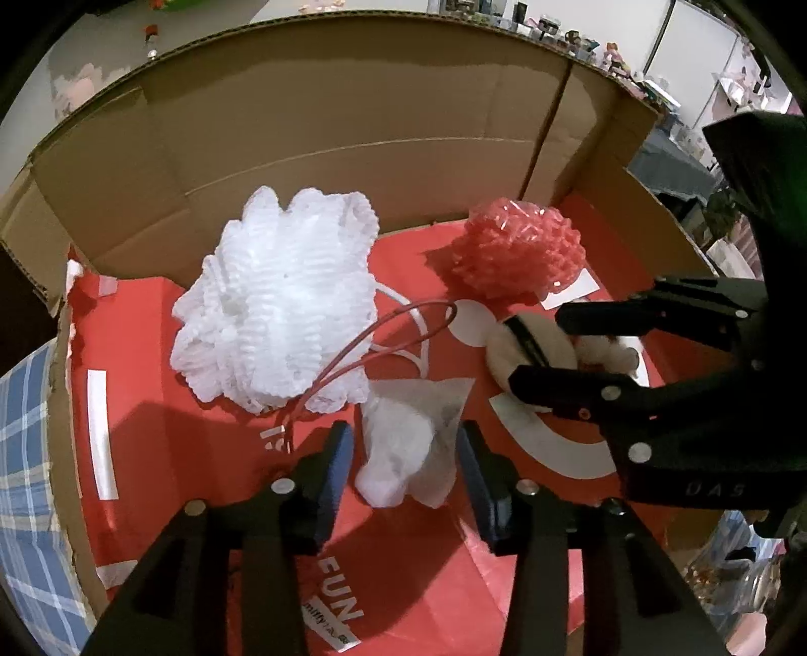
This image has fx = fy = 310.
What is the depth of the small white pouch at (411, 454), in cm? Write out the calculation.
True span ≈ 5.1 cm
Edge pixels: (408, 496), (419, 378)
Apparent span = √((419 - 408)² + (496 - 378)²) = 119 px
Distance = focal length × true span / apparent span = 310 × 5.1 / 119 = 13.3 cm
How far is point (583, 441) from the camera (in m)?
0.146
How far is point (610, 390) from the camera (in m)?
0.089
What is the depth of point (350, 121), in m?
0.111
